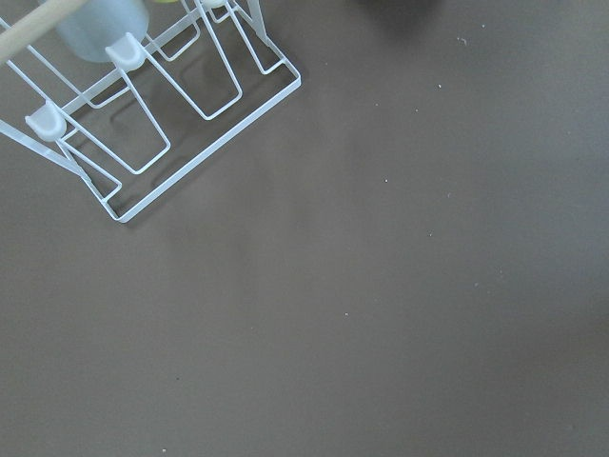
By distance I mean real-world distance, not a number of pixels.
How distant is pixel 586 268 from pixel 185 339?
373 millimetres

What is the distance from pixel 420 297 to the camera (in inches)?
15.95

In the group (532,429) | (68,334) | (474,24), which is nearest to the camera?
(532,429)

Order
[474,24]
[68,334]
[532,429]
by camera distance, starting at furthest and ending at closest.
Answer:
[474,24], [68,334], [532,429]

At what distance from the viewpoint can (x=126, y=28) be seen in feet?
1.15

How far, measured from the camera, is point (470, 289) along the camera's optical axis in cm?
40.4

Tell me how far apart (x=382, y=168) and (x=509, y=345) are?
197mm

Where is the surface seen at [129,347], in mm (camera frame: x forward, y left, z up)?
(409, 162, -107)

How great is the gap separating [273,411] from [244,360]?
2.05 inches

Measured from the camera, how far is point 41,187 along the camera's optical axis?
17.31 inches

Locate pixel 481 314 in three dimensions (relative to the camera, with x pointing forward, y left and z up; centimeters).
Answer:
(40.0, -16.0, -7.6)

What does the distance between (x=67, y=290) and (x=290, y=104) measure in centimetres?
28.1

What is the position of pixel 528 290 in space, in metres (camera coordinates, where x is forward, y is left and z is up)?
(0.402, -0.203, -0.054)

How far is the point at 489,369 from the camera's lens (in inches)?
15.43

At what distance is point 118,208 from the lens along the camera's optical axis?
0.43 metres

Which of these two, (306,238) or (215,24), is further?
(215,24)

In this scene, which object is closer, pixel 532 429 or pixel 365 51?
pixel 532 429

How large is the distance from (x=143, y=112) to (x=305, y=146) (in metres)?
0.17

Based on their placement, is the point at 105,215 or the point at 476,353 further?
the point at 105,215

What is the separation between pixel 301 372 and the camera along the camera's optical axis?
39.9cm

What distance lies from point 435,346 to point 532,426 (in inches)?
4.13

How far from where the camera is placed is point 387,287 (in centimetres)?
40.8

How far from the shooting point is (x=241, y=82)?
1.469ft
